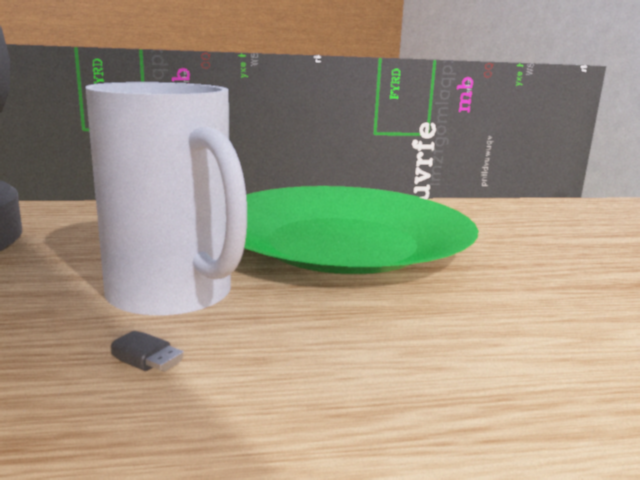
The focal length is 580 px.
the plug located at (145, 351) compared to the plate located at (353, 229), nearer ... The plug
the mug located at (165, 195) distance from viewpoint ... 28 centimetres
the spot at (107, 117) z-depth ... 27 centimetres
